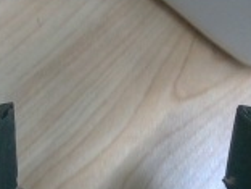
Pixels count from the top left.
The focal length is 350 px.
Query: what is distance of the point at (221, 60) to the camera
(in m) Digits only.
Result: 0.156
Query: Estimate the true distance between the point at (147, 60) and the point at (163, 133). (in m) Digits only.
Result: 0.031
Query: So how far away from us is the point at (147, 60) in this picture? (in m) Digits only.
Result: 0.146
